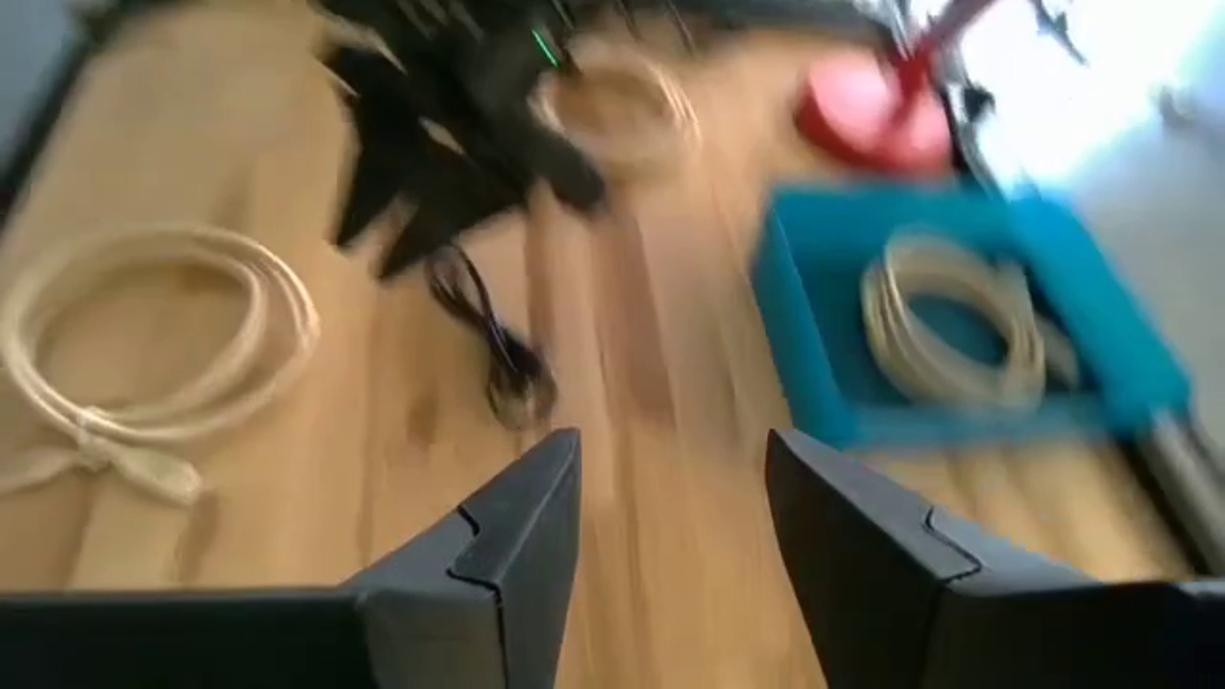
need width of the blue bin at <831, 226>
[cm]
26.0 centimeters
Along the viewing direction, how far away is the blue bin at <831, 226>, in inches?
18.7 inches
